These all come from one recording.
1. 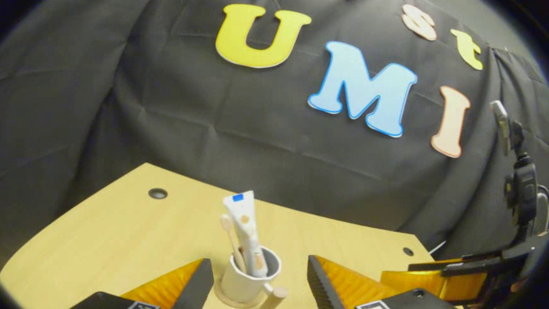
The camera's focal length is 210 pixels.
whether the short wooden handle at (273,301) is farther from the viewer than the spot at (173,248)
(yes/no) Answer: no
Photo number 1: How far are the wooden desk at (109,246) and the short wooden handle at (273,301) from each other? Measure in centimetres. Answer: 34.0 cm
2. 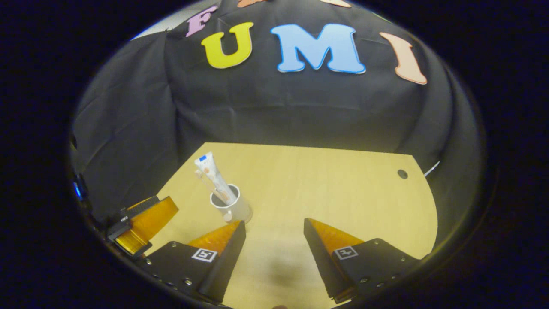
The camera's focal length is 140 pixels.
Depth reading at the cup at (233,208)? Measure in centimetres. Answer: 27.1 cm
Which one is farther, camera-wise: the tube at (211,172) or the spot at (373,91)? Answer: the spot at (373,91)
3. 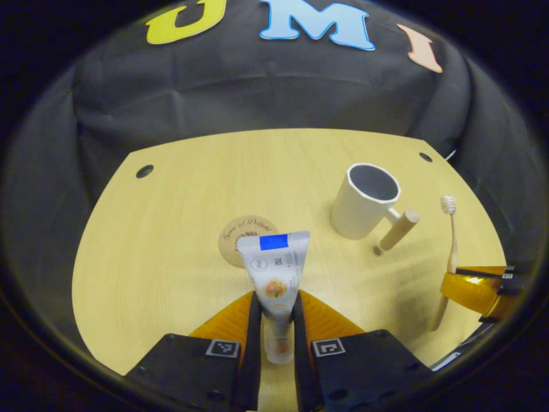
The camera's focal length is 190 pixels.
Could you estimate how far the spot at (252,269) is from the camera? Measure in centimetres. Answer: 9.8 cm
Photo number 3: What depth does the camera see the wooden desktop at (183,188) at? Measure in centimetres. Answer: 38.0 cm
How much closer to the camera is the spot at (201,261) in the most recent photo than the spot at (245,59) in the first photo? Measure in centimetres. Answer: 50.6 cm
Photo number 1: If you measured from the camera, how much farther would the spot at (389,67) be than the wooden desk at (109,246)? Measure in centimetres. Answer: 43.0 cm
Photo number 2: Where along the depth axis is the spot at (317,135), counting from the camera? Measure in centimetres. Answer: 56.2 cm
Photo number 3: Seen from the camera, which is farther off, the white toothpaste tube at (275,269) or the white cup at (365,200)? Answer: the white cup
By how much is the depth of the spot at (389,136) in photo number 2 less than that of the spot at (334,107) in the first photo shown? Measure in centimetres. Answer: 34.8 cm
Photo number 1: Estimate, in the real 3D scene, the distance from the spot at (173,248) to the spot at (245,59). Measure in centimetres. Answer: 79.7 cm
